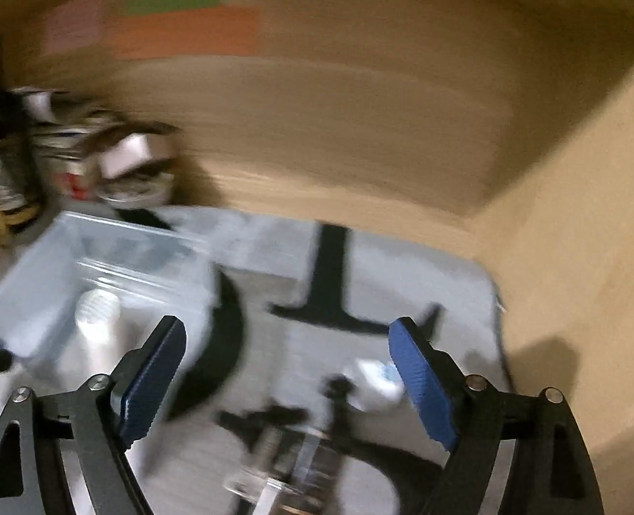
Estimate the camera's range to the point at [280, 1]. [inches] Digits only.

9.2

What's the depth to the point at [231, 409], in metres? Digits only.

0.192

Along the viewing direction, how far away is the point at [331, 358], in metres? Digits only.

0.240

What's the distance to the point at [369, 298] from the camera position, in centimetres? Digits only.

29.5

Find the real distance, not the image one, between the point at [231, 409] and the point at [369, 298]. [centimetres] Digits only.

16.8

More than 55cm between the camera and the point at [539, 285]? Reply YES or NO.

NO.

